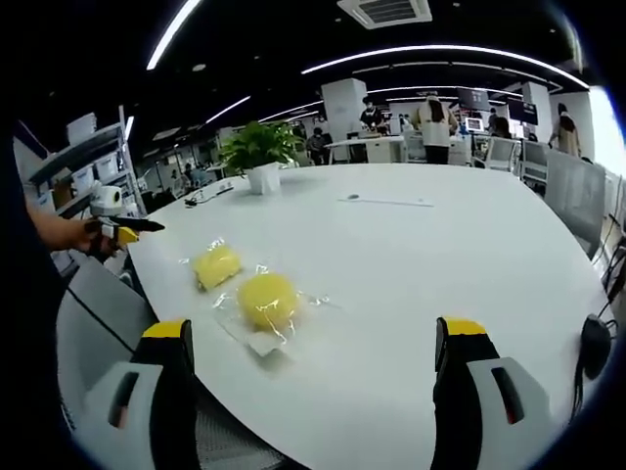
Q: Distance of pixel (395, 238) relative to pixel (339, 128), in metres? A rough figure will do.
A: Approximately 5.30 metres.
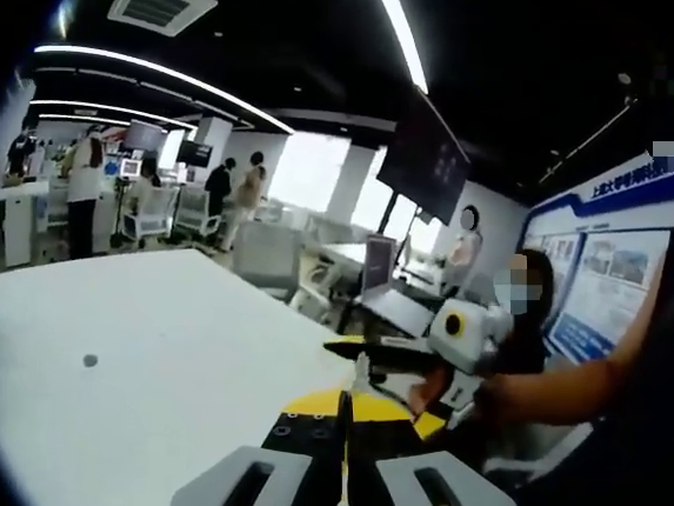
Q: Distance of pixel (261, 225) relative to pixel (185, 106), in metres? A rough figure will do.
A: Approximately 5.30 metres.
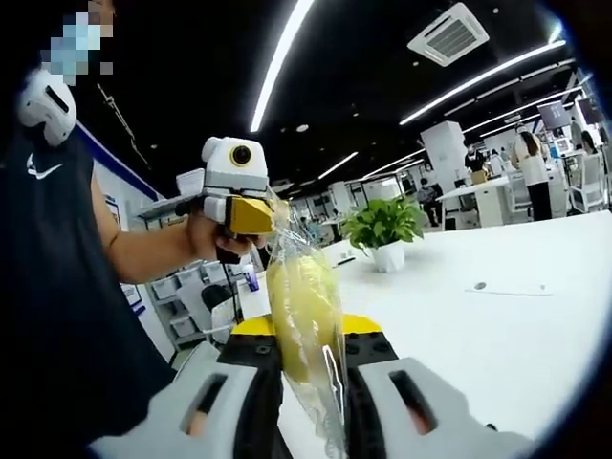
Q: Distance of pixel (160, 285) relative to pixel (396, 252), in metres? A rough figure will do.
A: Approximately 2.52 metres.
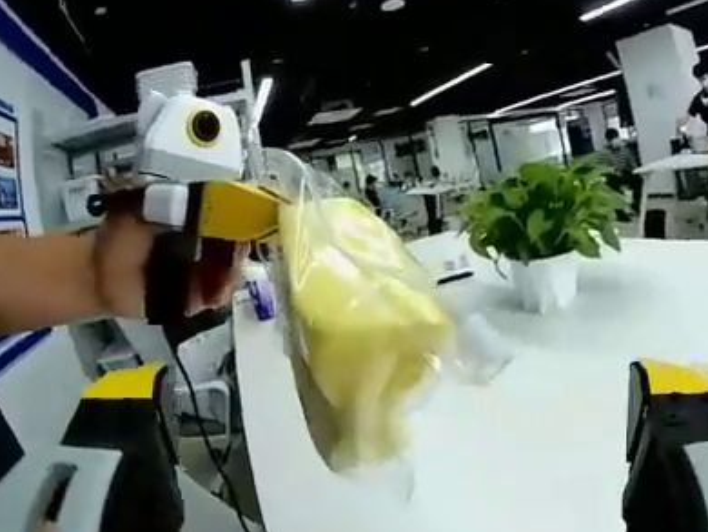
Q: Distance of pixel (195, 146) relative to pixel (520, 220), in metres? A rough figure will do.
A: Approximately 0.62 metres.
